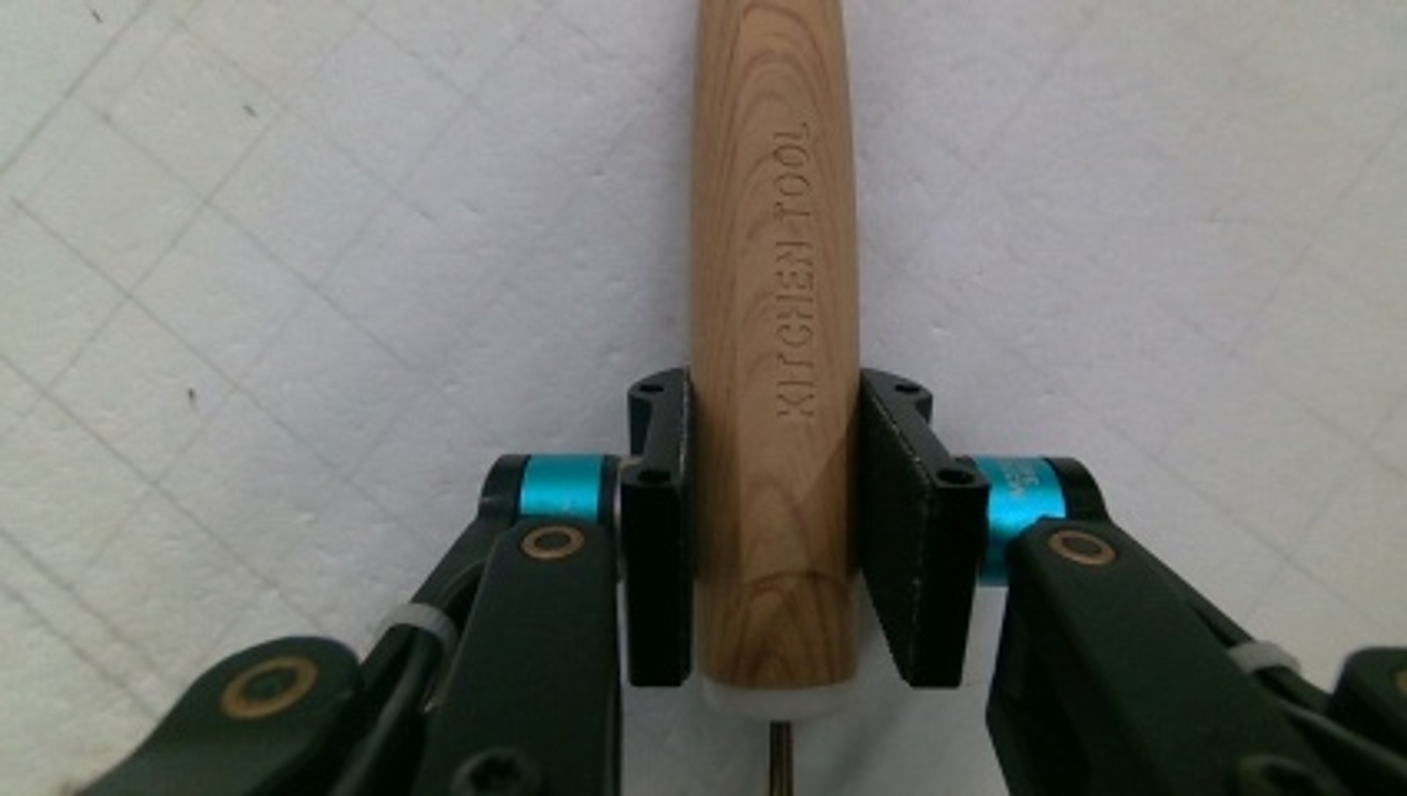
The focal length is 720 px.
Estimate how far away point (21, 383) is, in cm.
11.4
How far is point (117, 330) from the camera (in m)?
0.114
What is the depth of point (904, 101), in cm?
11.5
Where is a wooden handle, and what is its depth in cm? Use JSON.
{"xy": [774, 250], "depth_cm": 8.1}
